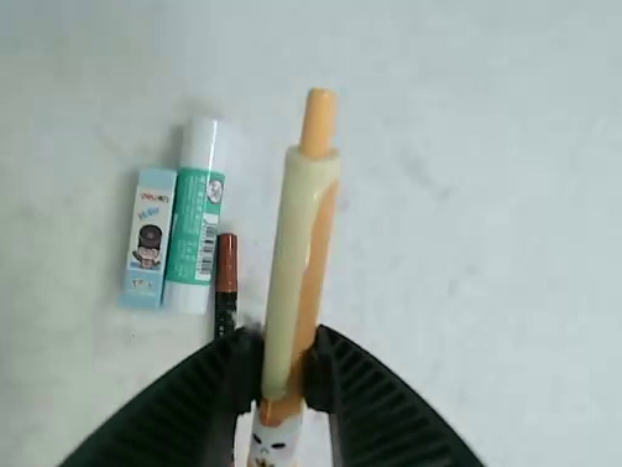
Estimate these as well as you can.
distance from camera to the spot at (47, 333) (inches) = 9.6
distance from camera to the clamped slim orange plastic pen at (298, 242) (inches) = 4.8
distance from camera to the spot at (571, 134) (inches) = 11.1
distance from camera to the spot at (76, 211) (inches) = 9.6
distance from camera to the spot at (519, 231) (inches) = 11.1
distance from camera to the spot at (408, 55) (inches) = 10.5
